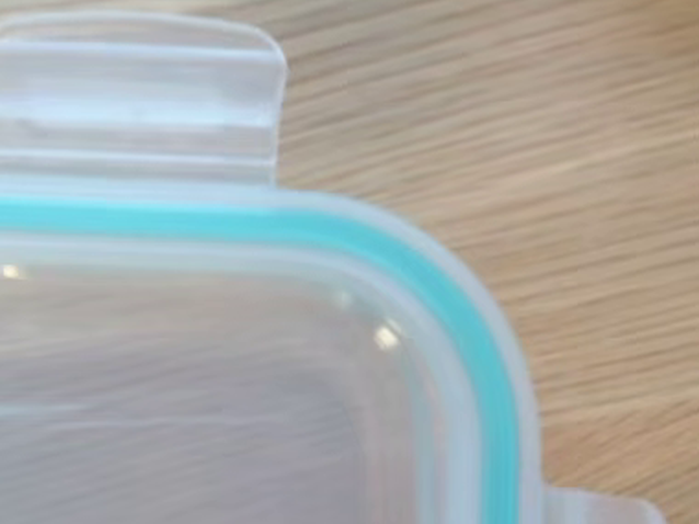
Input: what is distance of the lid at (124, 396) to the camera
Output: 22.1 centimetres
Input: what is distance of point (184, 517) to the camera
Output: 21.8 centimetres
Input: what is distance of point (216, 515) to the camera
Output: 21.8 centimetres
Input: what is distance of point (146, 67) to the camera
Output: 23.5 centimetres
Input: what is distance of point (593, 381) to the camera
Output: 22.6 centimetres
Input: what is distance of point (324, 444) to the camera
Output: 22.2 centimetres
Input: For this image, determine the depth of point (425, 46).
Output: 23.6 centimetres
Input: Let me know the depth of point (111, 462).
Output: 21.9 centimetres
